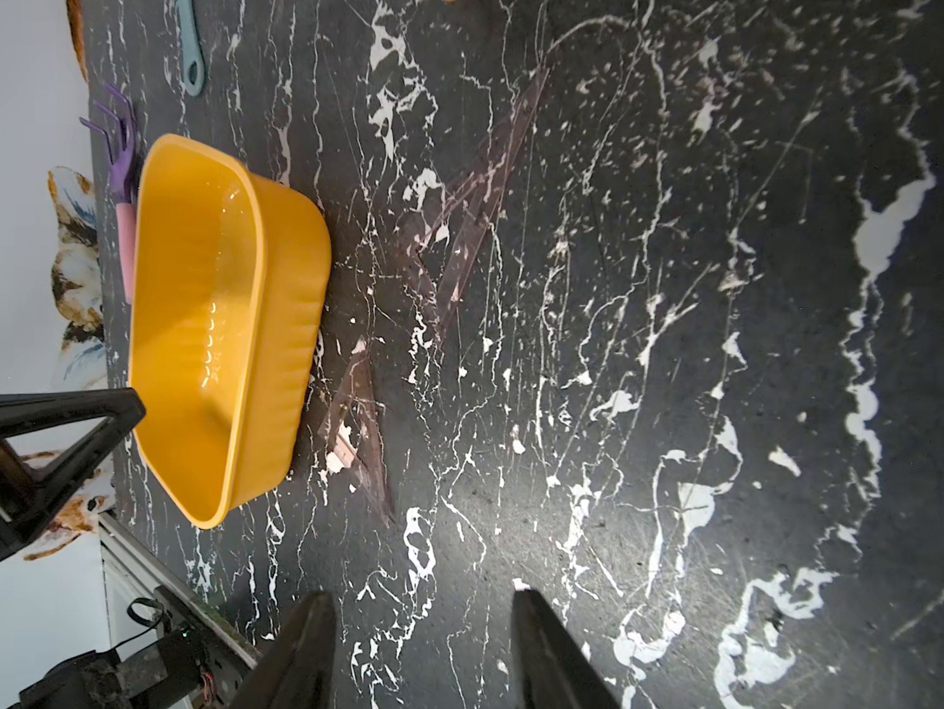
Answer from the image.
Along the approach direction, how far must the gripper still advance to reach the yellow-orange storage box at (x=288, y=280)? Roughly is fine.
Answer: The forward distance from the fingertips along the approach axis to the yellow-orange storage box at (x=288, y=280) is 0.20 meters.
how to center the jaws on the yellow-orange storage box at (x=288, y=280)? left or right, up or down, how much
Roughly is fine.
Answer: To point right at the yellow-orange storage box at (x=288, y=280), I need to shift 0.09 meters left and 0.01 meters up.
